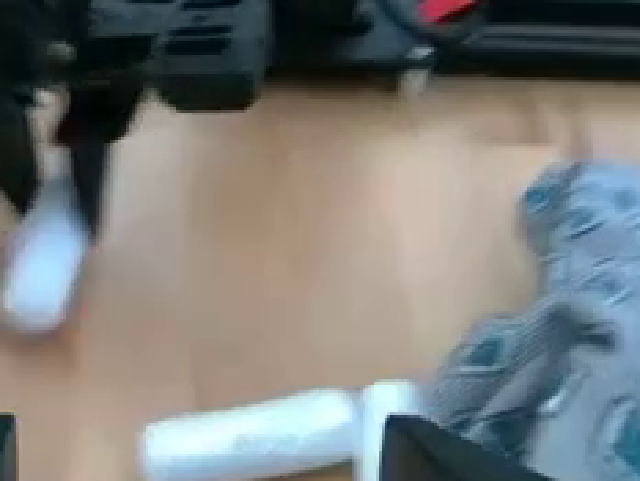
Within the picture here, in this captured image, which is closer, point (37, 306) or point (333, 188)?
point (37, 306)

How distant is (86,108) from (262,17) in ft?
0.249

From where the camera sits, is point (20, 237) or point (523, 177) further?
point (523, 177)

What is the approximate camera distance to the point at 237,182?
1.427 feet

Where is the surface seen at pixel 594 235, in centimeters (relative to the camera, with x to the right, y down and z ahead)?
(10.0, -0.1, 36.4)

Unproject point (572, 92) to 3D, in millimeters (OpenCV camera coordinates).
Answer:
(133, -80, 534)

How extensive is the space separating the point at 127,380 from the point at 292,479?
74 mm

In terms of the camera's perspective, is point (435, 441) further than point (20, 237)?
No

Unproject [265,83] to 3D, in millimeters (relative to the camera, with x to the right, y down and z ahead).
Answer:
(-32, -85, 496)

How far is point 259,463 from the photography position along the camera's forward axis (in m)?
0.312

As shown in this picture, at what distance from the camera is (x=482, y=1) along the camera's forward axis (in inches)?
21.58

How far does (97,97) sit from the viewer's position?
1.106 ft

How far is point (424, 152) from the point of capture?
475mm

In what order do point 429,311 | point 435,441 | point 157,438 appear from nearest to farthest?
point 435,441
point 157,438
point 429,311

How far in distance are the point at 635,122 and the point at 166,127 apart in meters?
0.251

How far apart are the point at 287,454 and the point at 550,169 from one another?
207mm

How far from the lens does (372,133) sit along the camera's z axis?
480 millimetres

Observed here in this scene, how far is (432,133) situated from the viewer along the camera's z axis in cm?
48.8

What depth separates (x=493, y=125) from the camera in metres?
0.502

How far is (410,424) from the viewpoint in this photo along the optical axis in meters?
0.105

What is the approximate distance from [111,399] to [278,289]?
0.304ft

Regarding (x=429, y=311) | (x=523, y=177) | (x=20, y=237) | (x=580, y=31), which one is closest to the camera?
(x=20, y=237)

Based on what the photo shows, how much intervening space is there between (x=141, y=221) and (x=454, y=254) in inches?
5.63
